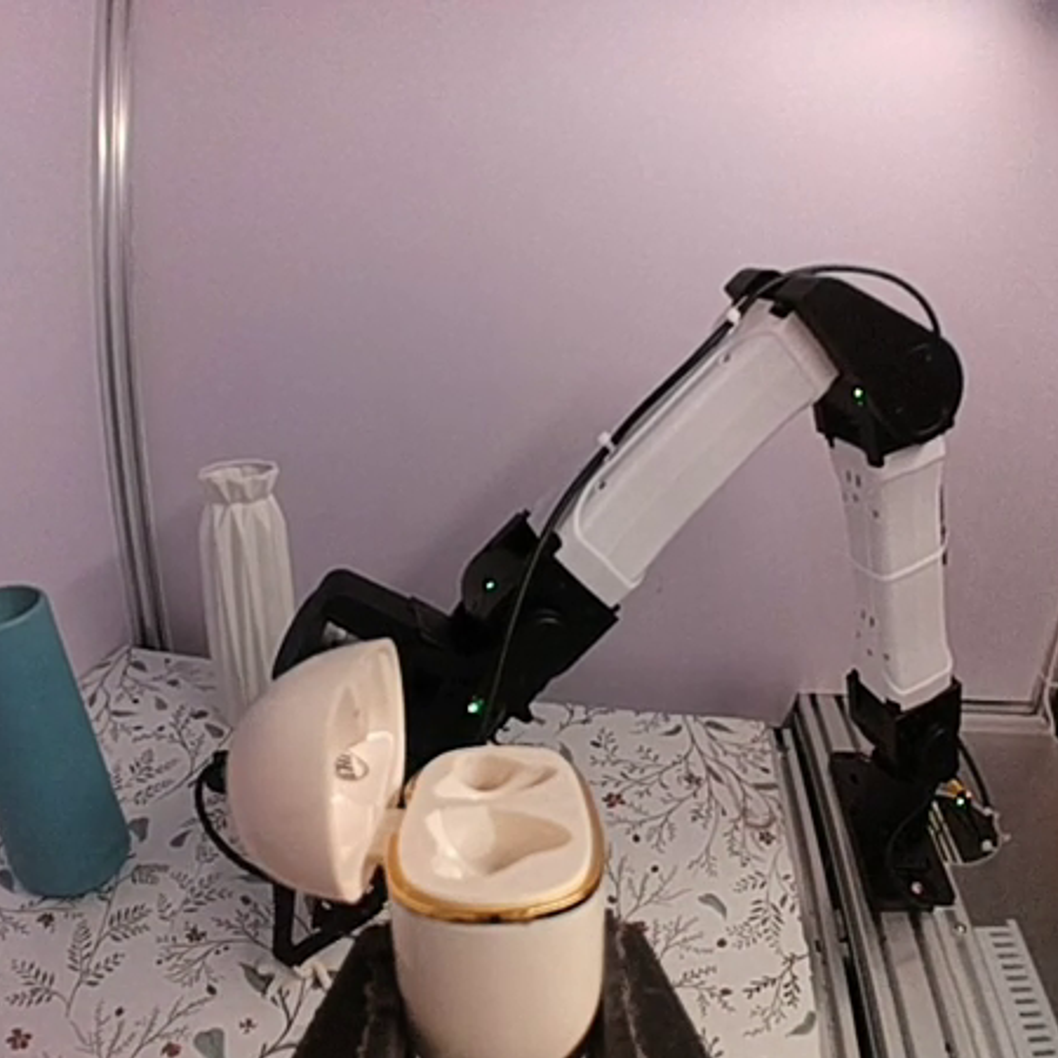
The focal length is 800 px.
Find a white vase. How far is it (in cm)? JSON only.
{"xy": [240, 539], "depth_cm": 64.5}
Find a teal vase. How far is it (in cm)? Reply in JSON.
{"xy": [43, 769], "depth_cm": 45.0}
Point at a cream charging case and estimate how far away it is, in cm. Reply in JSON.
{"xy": [492, 852], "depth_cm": 7.9}
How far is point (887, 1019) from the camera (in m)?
0.400
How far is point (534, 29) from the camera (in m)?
0.614
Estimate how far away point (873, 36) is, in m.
0.558
